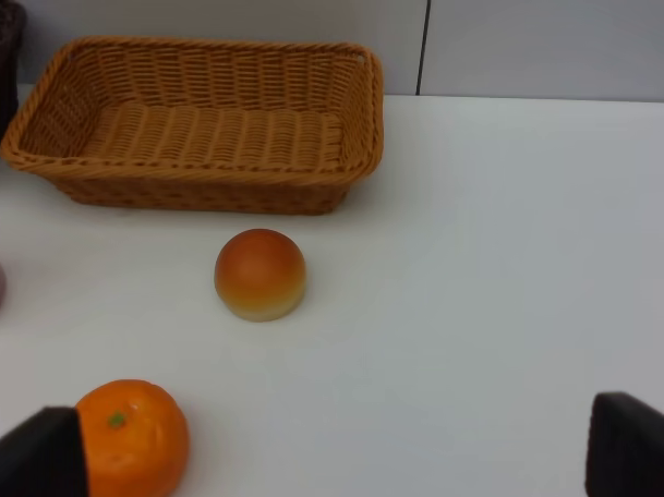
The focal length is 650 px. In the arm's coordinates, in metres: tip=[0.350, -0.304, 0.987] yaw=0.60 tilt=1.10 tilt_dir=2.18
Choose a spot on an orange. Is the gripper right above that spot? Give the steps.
Orange: pixel (134, 424)
Spot straight below the gripper: below the image
Offset right in the image ≈ -0.101 m
Offset up in the image ≈ 0.107 m
Image right, in the arm's axes = (cos(yaw), sin(yaw)) = (cos(0.60), sin(0.60)) = (0.825, 0.565)
Image up, in the arm's axes = (-sin(yaw), cos(yaw)) = (-0.565, 0.825)
Move = offset right × image right + offset up × image up = -0.101 × (0.825, 0.565) + 0.107 × (-0.565, 0.825) = (-0.144, 0.031) m
Goal = tip + move = (0.350, -0.304) + (-0.144, 0.031) = (0.206, -0.273) m
Length of the move = √((-0.144)² + 0.031²) = 0.147 m
Lined up (within 0.02 m)? 0.147 ≥ 0.02, so no
